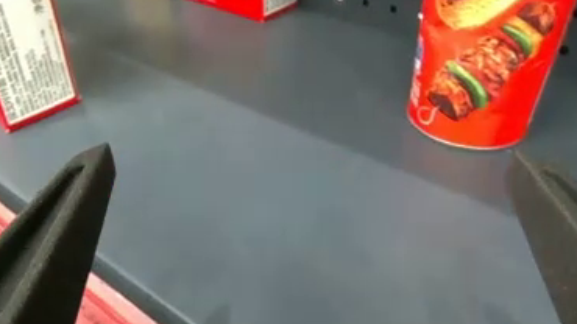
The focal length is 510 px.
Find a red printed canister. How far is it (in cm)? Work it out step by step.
Location: (498, 24)
Endpoints: (423, 4), (566, 28)
Size in pixels = sqrt((566 - 423)^2 + (28 - 4)^2) = 145 px
Physical size ≈ 7.4 cm
Depth = focal length * physical size / size in pixels = 510 * 7.4 / 145 = 26.0 cm
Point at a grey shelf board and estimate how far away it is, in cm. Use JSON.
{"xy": [295, 273], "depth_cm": 23.7}
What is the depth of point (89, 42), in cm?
41.2
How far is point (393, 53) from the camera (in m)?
0.397
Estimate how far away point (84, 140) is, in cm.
31.0
